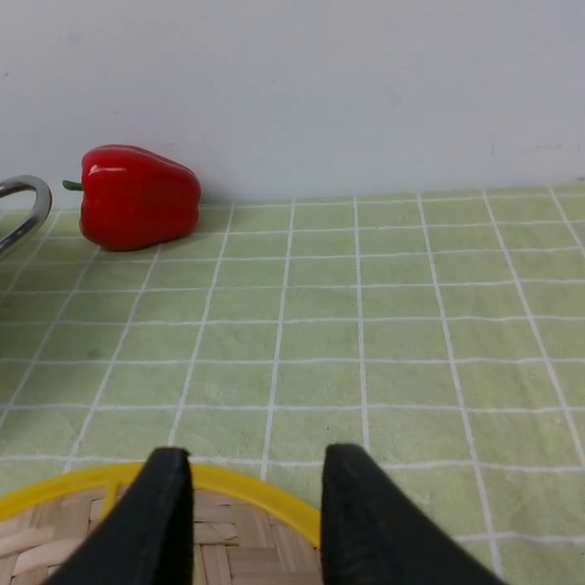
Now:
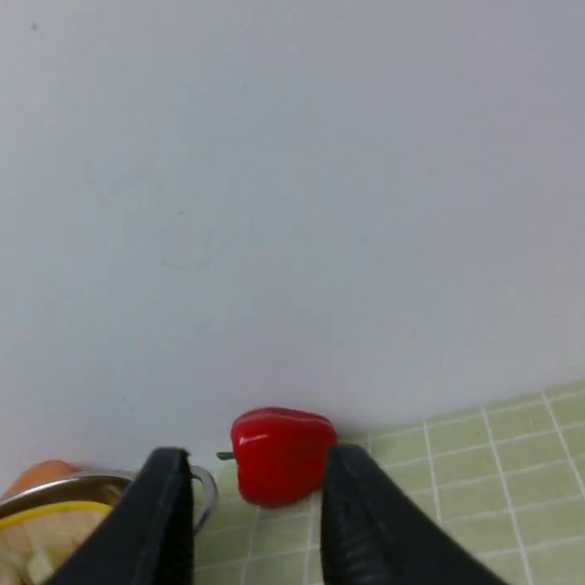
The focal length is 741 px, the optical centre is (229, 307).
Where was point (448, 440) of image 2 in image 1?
[313, 220]
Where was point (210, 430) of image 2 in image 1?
[60, 161]
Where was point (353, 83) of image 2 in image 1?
out of view
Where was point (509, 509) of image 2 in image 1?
[357, 286]
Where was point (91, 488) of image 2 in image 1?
out of view
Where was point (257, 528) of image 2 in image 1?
[91, 267]
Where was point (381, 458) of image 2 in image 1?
[240, 225]
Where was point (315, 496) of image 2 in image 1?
[165, 245]
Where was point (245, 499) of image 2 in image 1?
[84, 235]
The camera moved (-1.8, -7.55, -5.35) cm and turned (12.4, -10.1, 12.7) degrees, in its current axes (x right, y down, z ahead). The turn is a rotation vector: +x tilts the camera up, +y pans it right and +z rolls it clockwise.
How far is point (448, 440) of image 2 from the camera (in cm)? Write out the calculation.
In image 1: (313, 220)
Lens distortion: small
Without the rotation = (313, 220) rotated by (-12.4, 10.1, -12.7) degrees = (444, 348)
Disparity in y = 348 − 440 = -92 px
Pixels from centre = 348 − 307 = 41 px
Depth = (focal length × move down − pixels from centre × move ahead) ÷ disparity = (741 × (-7.55) − 41 × (-5.35)) ÷ (-92) = (-5594.55 − (-219.35)) ÷ (-92) = -5375.2 ÷ (-92) = 58.4 cm
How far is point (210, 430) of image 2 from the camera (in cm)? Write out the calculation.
In image 1: (60, 161)
Lens distortion: small
Without the rotation = (60, 161) rotated by (-12.4, 10.1, -12.7) degrees = (185, 349)
Disparity in y = 349 − 430 = -81 px
Pixels from centre = 349 − 307 = 42 px
Depth = (focal length × move down − pixels from centre × move ahead) ÷ disparity = (741 × (-7.55) − 42 × (-5.35)) ÷ (-81) = (-5594.55 − (-224.7)) ÷ (-81) = -5369.85 ÷ (-81) = 66.3 cm
